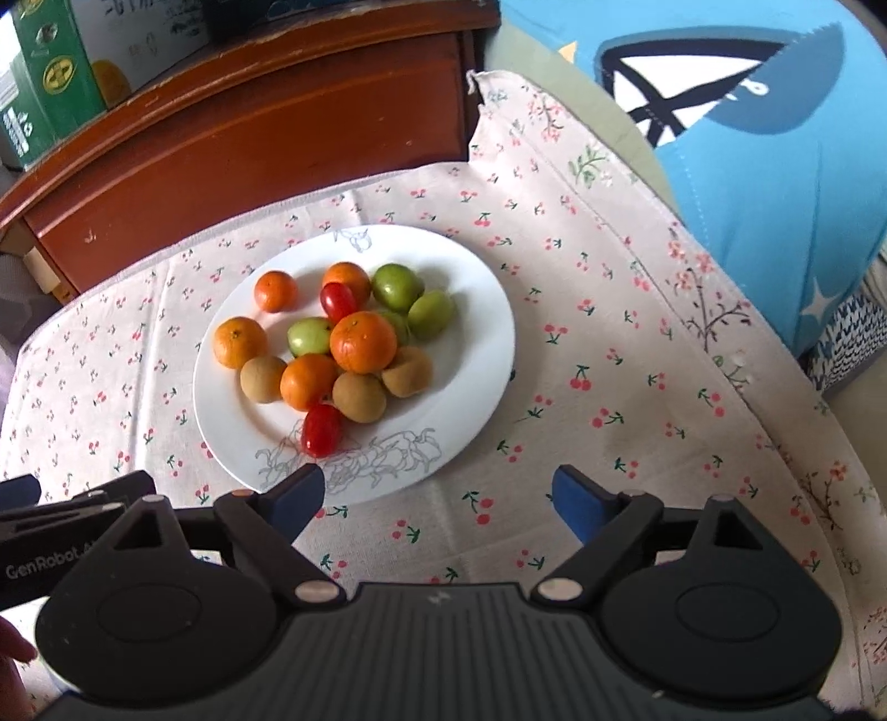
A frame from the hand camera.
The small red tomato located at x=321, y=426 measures 2.1 centimetres across.
